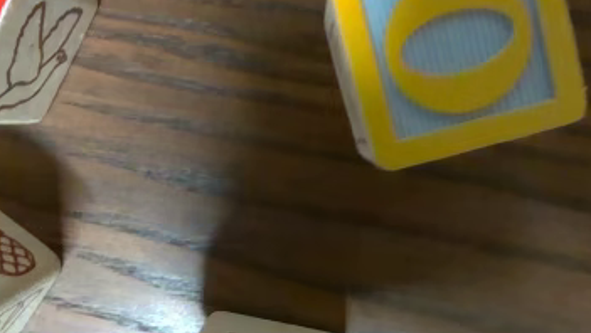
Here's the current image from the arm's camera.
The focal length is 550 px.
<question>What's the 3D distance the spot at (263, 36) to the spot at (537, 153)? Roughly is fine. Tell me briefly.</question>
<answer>The distance is about 58 millimeters.</answer>
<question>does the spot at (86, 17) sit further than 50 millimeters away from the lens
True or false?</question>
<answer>true</answer>
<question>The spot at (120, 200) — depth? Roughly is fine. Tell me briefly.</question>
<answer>About 114 millimeters from the camera.</answer>
